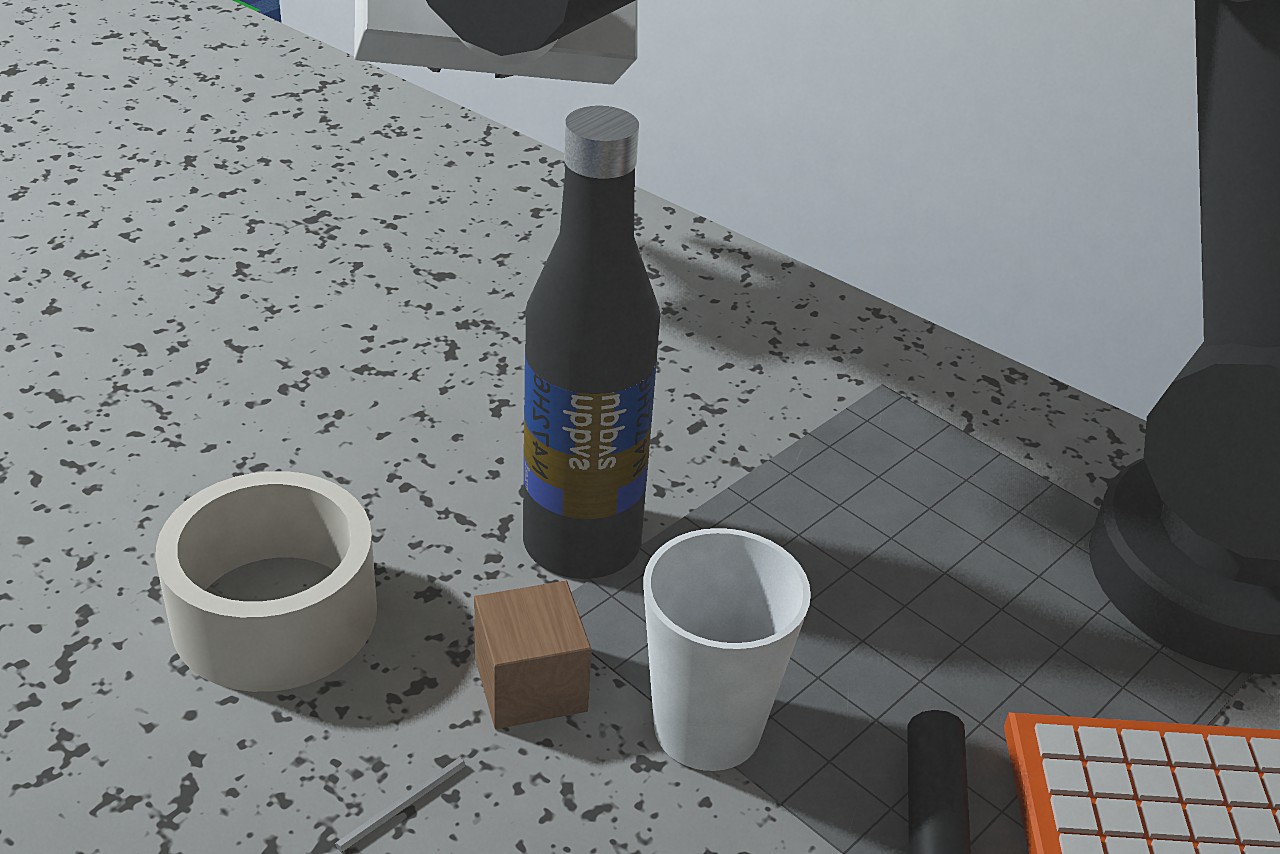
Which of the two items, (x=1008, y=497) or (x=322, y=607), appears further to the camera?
(x=1008, y=497)

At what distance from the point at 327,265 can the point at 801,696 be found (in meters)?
0.429

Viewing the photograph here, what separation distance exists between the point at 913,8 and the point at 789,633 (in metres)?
0.648

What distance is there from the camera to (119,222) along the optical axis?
946 mm

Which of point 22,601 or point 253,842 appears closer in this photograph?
point 253,842

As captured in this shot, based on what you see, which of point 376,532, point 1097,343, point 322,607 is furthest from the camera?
point 1097,343

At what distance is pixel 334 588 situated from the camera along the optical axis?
25.34 inches

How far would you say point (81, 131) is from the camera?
1033 mm

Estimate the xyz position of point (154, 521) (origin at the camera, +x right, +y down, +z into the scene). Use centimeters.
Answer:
(-24.2, 4.7, 73.8)

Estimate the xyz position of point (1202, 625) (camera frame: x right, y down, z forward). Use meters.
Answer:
(0.261, 0.092, 0.687)

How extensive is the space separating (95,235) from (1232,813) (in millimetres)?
727

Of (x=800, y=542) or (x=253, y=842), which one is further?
(x=800, y=542)

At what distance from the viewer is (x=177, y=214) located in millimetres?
957

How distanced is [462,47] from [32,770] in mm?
415

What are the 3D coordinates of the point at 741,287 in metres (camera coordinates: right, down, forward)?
(0.064, -0.088, 0.931)

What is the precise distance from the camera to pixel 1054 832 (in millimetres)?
606

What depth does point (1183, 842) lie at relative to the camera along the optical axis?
0.603 metres

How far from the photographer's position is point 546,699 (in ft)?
2.120

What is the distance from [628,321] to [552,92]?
0.773 meters

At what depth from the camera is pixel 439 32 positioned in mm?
773

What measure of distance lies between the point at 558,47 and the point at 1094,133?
43.9 centimetres

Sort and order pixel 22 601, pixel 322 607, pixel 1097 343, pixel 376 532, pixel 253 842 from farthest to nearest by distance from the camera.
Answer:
1. pixel 1097 343
2. pixel 376 532
3. pixel 22 601
4. pixel 322 607
5. pixel 253 842

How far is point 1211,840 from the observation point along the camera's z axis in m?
0.607
